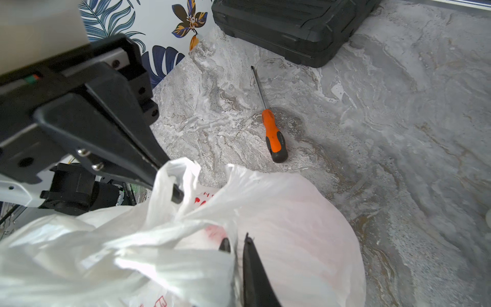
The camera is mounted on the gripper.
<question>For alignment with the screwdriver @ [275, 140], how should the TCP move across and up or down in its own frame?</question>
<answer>right 64 mm, down 34 mm</answer>
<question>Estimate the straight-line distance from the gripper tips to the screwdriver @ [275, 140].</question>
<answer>231 mm</answer>
